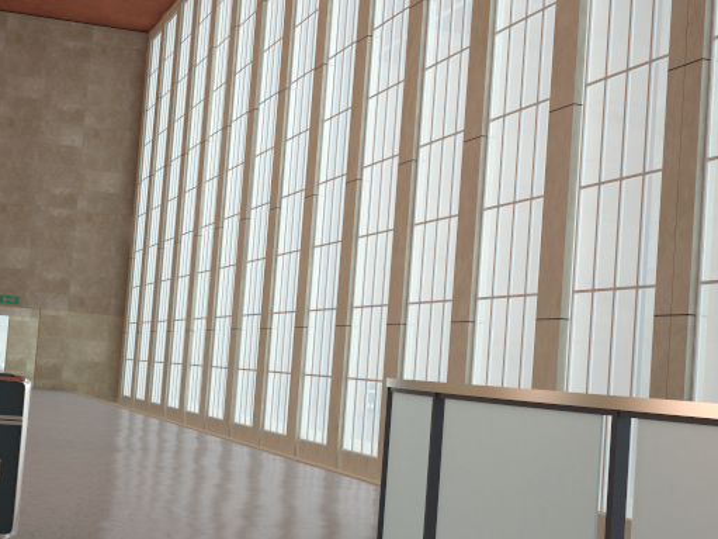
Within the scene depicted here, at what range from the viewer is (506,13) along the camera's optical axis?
77.4 feet

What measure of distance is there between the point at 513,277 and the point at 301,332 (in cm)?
1134

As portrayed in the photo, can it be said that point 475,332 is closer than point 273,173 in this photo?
Yes

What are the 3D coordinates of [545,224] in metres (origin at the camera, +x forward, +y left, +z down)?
(21.09, -3.09, -0.75)

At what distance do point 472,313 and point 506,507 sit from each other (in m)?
15.1

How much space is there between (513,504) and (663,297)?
997 centimetres

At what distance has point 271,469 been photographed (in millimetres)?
22052

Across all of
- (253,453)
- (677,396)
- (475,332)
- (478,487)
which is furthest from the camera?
(253,453)

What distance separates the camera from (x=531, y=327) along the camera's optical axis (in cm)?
2150

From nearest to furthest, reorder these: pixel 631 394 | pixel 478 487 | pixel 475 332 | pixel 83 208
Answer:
pixel 478 487, pixel 631 394, pixel 475 332, pixel 83 208

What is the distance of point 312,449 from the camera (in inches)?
1226

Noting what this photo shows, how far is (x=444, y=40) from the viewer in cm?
2618

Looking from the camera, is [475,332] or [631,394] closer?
[631,394]

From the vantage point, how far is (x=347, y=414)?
29317 mm

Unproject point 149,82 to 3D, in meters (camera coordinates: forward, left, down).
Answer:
(58.23, 9.89, -8.83)

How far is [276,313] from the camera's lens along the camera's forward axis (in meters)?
35.4

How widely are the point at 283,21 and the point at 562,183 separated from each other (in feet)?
62.4

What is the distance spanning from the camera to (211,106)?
150ft

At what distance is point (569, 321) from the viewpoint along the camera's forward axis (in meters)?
20.3

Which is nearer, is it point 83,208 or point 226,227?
point 226,227

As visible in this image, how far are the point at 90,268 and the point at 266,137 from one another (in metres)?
22.0

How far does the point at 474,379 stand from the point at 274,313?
42.8ft

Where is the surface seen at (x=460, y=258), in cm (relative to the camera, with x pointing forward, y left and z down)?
(2408, -192, -21)
